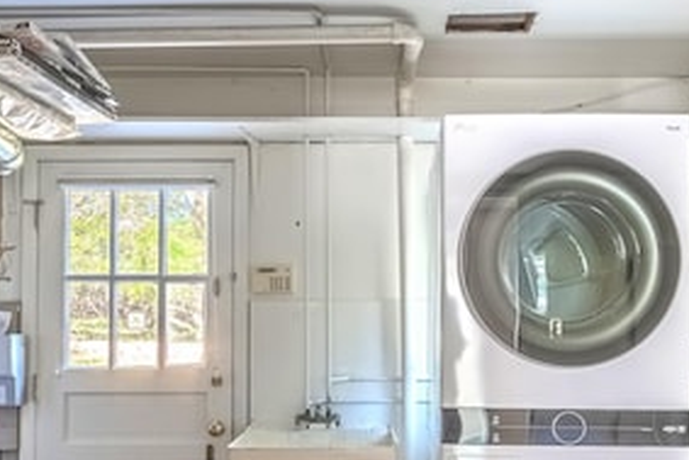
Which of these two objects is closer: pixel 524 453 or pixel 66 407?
pixel 524 453

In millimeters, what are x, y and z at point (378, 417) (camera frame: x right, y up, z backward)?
(145, -791, -3119)

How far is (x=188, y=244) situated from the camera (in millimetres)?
3290

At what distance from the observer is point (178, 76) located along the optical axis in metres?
3.19

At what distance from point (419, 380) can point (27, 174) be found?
1881 millimetres

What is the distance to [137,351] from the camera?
322 centimetres

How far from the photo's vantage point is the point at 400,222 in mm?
3216

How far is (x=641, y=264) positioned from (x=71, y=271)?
231 cm

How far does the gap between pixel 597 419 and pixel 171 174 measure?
6.87ft

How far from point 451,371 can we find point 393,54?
1.51 metres

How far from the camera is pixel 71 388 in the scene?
3.18m

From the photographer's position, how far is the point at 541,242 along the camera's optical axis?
2138 millimetres

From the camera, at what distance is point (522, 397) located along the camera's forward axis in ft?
6.57

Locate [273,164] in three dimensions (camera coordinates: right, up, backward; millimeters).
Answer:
(-297, 268, -3318)

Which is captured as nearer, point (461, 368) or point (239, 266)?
point (461, 368)

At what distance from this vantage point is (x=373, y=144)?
3295mm

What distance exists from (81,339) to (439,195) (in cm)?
180

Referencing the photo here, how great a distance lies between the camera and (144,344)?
3.22 metres

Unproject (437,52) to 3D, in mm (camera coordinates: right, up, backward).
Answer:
(374, 696, -3142)

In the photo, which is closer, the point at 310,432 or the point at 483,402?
the point at 483,402

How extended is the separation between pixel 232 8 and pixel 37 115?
2.63ft
